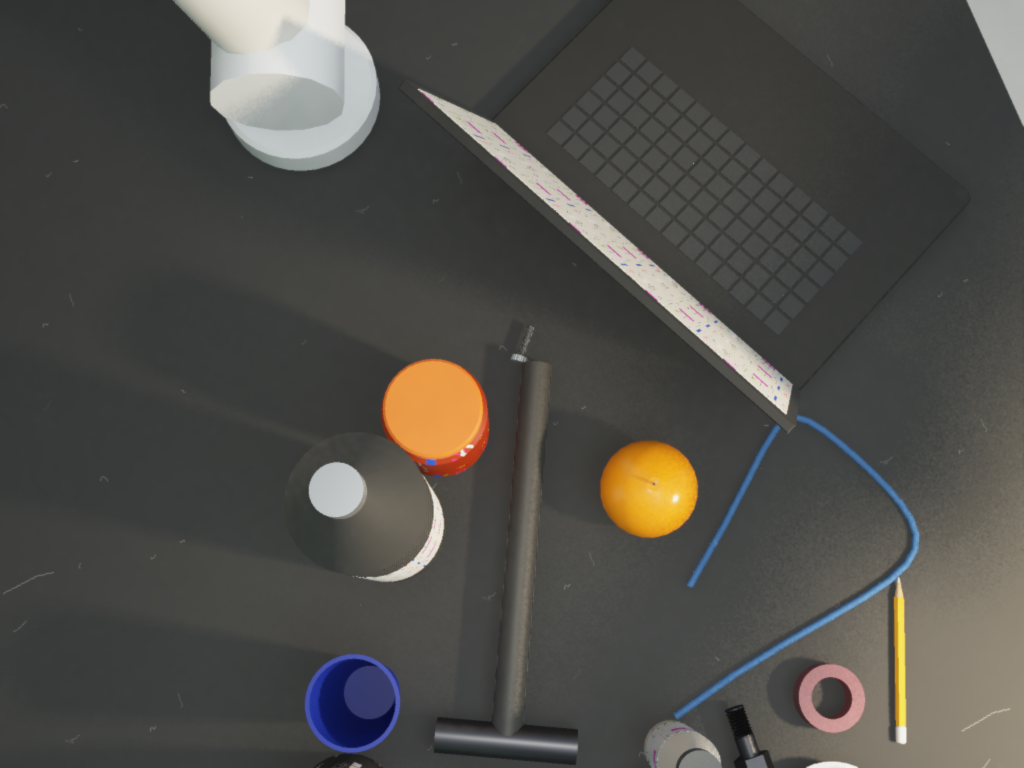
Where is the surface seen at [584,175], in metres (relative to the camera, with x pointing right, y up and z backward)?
(0.062, 0.179, -0.977)

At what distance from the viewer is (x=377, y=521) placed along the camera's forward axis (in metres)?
0.661

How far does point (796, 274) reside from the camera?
0.959 metres

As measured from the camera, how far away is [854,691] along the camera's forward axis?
2.913ft

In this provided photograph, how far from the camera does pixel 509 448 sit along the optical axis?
94.3 cm

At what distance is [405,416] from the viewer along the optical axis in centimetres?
84.0

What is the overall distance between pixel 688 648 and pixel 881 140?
46.5 centimetres

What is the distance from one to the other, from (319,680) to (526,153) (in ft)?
1.489

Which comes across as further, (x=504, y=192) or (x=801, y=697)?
(x=504, y=192)

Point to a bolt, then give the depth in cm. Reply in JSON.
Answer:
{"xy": [746, 741], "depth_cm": 87.9}

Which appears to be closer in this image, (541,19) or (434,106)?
(434,106)

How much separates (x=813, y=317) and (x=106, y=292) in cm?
59.9

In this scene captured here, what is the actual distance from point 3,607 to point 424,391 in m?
0.394

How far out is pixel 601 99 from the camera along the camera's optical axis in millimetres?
990

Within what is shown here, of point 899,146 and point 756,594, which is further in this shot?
point 899,146

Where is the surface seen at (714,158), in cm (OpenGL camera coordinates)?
(17.4, 19.4, -97.9)

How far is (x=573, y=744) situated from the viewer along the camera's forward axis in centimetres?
87.2

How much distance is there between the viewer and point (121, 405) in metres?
0.949
